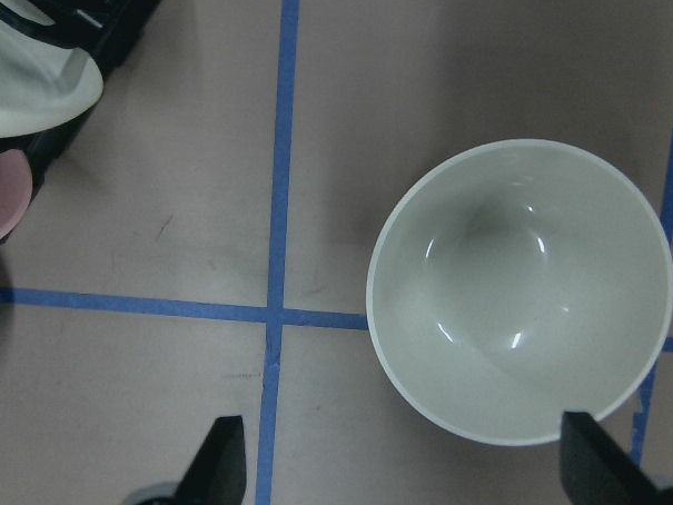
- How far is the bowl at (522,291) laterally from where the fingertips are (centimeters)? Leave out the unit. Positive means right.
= 7.7
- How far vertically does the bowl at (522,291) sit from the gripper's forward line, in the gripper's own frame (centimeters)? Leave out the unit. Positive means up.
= 1.6
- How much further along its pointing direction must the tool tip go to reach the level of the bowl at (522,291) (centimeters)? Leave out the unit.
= 12.3
